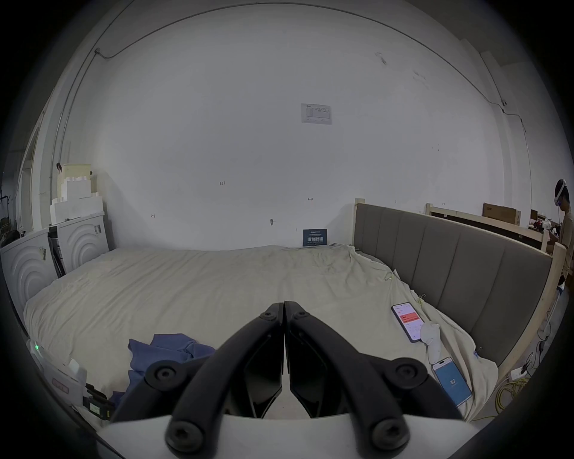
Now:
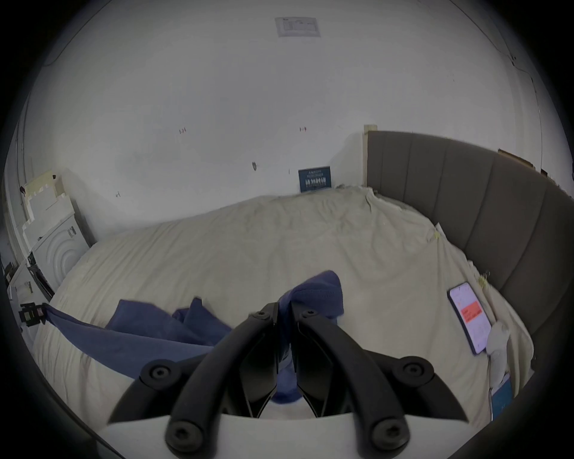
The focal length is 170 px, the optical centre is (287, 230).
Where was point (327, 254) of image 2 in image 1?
[316, 283]
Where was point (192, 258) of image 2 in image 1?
[224, 277]
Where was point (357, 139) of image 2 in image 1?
[349, 209]
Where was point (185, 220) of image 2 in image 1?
[211, 252]
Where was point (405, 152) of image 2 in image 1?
[377, 221]
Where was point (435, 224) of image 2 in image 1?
[393, 270]
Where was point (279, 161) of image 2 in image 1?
[290, 221]
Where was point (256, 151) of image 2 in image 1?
[274, 211]
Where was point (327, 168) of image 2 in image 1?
[325, 229]
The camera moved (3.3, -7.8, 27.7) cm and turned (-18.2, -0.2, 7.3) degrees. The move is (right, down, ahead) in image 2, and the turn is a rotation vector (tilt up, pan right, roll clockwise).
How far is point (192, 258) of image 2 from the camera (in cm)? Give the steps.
Match in image 1: (224, 277)
Lens distortion: too large to triangulate
Depth by eye ≈ 48.7 cm
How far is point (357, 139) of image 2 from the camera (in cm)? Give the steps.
Match in image 1: (349, 209)
Lens distortion: too large to triangulate
Depth by eye ≈ 79.6 cm
